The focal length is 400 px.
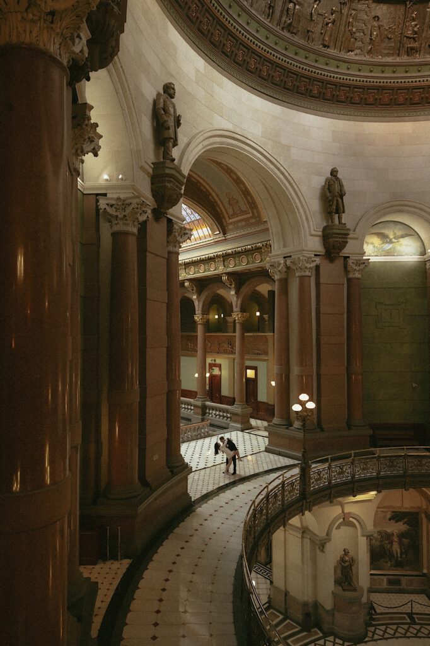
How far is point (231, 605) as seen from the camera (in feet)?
17.0

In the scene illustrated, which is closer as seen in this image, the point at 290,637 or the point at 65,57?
the point at 65,57

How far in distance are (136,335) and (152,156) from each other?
3.43m

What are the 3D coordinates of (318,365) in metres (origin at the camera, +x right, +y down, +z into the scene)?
(3.12, 1.28, 11.94)

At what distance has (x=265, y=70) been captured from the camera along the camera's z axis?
1080cm

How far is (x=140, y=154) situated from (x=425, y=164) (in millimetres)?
9555

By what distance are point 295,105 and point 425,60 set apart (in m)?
4.10

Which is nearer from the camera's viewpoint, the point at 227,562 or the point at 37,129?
the point at 37,129

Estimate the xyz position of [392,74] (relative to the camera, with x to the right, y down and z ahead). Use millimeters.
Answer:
(5354, -7503, 11977)

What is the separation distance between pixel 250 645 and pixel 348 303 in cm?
973

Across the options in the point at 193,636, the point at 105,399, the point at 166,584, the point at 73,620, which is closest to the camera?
the point at 73,620

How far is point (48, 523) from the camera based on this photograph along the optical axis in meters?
2.85

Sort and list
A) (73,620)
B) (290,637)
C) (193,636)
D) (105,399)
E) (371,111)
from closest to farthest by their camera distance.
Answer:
(73,620)
(193,636)
(105,399)
(290,637)
(371,111)

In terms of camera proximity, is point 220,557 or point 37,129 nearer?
point 37,129

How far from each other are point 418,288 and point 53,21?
13.0 metres

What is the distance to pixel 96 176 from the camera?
6930mm

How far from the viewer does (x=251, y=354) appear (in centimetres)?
2156

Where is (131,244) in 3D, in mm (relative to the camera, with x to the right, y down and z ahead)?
(-1441, -1354, 6848)

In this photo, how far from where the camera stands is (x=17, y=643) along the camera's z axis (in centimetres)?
267

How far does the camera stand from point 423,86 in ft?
39.4

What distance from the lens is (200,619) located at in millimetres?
4922

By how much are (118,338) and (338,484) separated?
6.21 m

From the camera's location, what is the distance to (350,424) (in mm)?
11906
